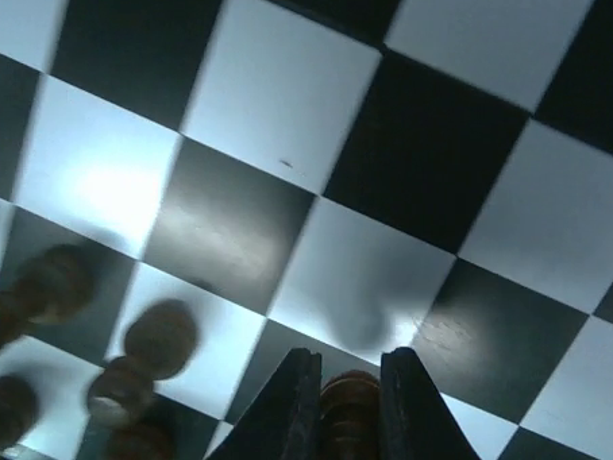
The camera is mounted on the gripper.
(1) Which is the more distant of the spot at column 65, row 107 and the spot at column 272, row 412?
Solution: The spot at column 65, row 107
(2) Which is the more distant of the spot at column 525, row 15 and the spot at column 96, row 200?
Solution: The spot at column 96, row 200
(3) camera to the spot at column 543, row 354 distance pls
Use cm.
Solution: 11.4 centimeters
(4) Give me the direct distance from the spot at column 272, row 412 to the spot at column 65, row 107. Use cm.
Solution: 8.2 centimeters
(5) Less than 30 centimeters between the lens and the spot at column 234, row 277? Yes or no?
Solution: Yes
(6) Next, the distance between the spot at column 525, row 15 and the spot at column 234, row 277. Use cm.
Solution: 8.0 centimeters
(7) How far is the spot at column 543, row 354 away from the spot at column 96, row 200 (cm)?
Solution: 10.4 centimeters
